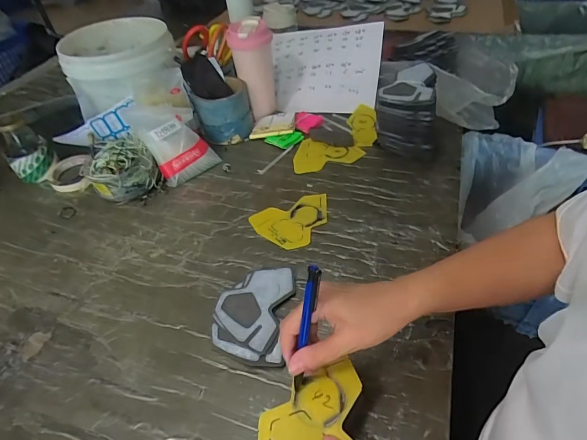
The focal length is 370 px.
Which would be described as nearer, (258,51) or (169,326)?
(169,326)

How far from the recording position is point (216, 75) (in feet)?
2.411

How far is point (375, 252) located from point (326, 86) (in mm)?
446

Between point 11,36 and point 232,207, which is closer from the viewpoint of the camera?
point 232,207

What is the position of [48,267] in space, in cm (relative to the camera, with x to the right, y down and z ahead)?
(-38.0, 7.4, 56.9)

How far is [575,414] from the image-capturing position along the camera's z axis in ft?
0.692

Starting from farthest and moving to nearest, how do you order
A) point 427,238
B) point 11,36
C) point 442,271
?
point 11,36, point 427,238, point 442,271

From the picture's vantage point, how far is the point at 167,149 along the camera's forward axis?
0.661 metres

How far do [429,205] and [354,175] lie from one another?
0.140m

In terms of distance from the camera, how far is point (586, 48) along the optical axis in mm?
1158

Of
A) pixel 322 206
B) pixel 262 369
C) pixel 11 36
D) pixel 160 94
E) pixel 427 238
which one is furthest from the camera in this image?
pixel 11 36

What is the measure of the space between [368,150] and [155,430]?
557mm

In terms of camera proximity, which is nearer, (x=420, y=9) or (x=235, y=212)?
(x=235, y=212)

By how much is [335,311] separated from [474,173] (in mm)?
795

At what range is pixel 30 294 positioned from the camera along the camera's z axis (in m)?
0.534

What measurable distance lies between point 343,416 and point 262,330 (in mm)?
149

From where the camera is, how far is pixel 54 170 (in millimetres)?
714

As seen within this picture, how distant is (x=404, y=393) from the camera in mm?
393

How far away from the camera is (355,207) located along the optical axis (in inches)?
23.72

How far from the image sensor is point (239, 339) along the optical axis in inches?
17.72

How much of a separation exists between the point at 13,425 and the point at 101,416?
0.101 meters

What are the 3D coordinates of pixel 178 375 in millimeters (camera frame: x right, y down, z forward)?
(-136, 185, 434)

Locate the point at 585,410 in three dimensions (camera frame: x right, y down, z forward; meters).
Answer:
(0.163, 0.106, 0.204)
